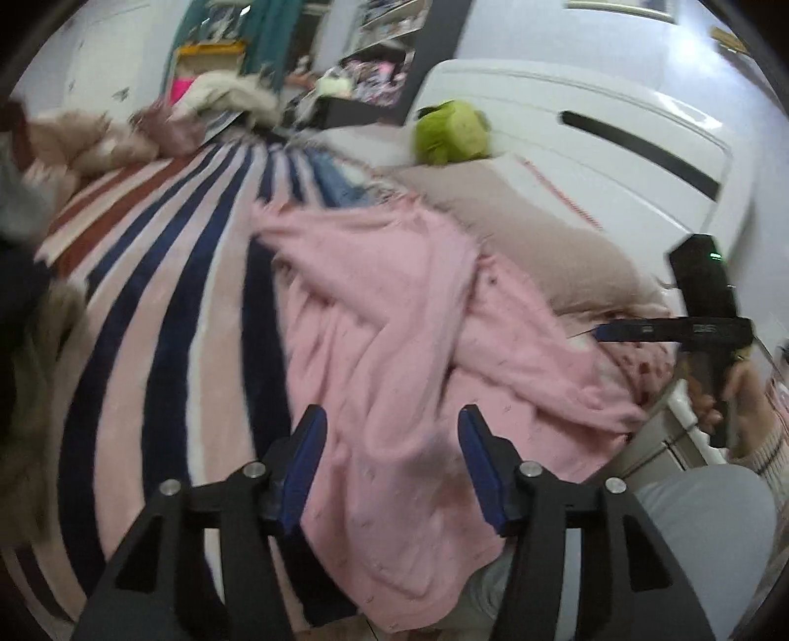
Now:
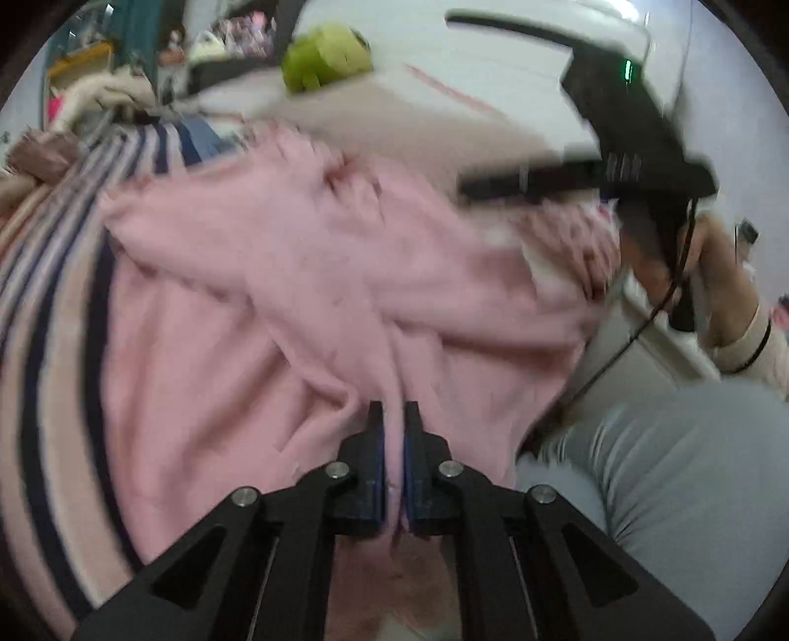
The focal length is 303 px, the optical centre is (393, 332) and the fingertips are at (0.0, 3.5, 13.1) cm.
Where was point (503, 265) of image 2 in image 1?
[581, 366]
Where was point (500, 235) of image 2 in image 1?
[582, 343]
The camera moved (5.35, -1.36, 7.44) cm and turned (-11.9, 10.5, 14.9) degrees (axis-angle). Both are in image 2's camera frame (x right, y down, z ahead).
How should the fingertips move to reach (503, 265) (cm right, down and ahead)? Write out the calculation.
Match in image 1: (581, 366)
Lens distortion: too large to triangulate
Depth ≈ 19.4 cm
Right of the camera ≈ 7.5 cm
Down from the camera ≈ -4.6 cm
Offset = (right, down, depth) - fingertips = (7.5, -4.6, 19.4) - (0.0, 3.5, 13.1) = (7.5, -8.1, 6.3) cm
Is that point where the fingertips would close? no
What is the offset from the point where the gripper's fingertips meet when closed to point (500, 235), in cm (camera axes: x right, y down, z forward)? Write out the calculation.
Match in image 1: (582, 343)
Lens distortion: too large to triangulate
Depth ≈ 28.9 cm
Right of the camera ≈ 11.0 cm
Down from the camera ≈ -10.0 cm
Offset = (right, down, depth) - fingertips = (11.0, -10.0, 28.9) - (0.0, 3.5, 13.1) = (11.0, -13.5, 15.8) cm
Is that point where the fingertips would close? no
